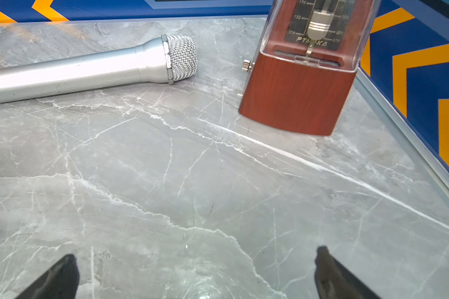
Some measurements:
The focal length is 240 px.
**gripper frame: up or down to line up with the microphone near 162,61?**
Up

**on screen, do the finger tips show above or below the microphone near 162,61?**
Below

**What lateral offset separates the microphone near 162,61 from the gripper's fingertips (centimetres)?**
Left 3.8 centimetres

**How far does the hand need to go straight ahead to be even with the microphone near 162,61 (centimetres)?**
About 19.0 centimetres

